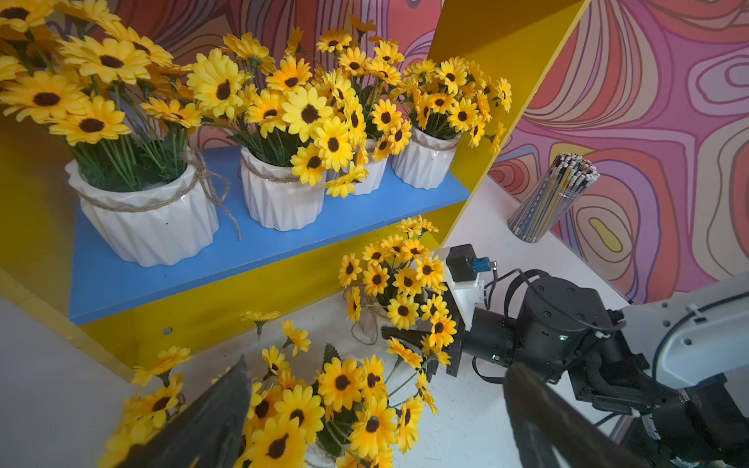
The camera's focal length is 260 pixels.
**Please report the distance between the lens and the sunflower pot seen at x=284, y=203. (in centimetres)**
Somewhere near 27.4 centimetres.

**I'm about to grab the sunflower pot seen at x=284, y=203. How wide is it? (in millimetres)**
Somewhere near 85 millimetres.

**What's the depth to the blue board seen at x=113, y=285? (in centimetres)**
Approximately 22.5 centimetres.

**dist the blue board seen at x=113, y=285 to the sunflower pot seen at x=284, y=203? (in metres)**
It's about 0.157 metres.

